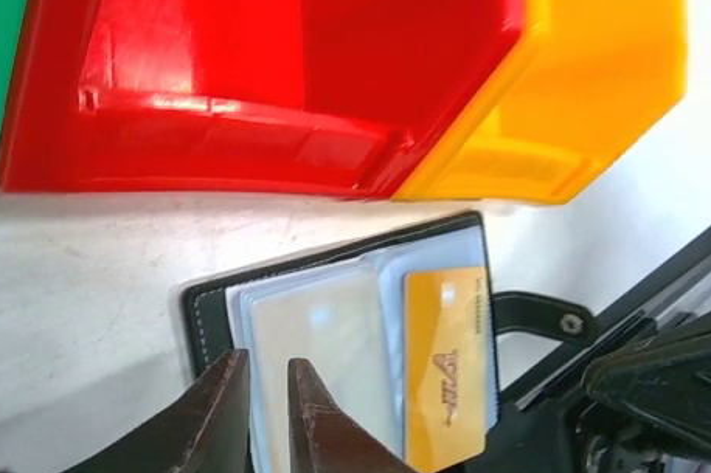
Q: Determine which is closer to the fingertips between the gold VIP card at (447,329) and the black card holder at (516,310).
A: The gold VIP card.
